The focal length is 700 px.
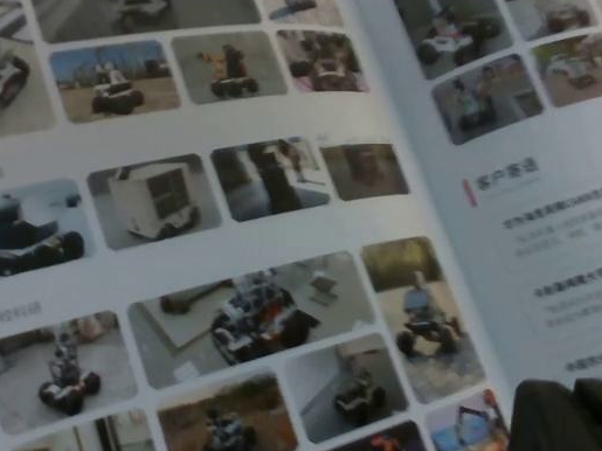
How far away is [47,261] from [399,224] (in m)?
0.13

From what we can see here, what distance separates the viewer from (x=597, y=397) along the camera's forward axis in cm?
10.2

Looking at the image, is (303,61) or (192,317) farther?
(303,61)

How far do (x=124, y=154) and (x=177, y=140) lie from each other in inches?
0.77

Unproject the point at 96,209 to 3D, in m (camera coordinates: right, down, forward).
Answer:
(-0.069, -0.005, 0.237)

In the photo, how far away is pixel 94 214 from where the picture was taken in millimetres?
236

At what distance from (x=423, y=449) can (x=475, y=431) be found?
22 mm

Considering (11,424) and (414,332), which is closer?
(11,424)

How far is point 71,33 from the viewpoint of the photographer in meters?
0.26

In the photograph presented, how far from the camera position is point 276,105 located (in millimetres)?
275

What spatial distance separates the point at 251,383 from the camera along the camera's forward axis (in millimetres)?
228

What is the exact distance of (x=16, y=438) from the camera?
204 mm

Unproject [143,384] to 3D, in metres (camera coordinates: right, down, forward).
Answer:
(-0.049, 0.050, 0.219)

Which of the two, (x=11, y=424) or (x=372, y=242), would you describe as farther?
(x=372, y=242)

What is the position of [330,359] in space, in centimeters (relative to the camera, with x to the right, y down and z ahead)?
(1.0, 4.6, 23.9)

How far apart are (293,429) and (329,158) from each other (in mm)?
105

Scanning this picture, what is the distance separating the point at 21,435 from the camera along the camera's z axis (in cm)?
20.5

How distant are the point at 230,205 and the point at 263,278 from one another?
1.16 inches

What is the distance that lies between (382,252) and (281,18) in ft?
0.35

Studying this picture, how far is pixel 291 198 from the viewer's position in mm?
260

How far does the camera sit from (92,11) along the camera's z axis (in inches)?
10.51
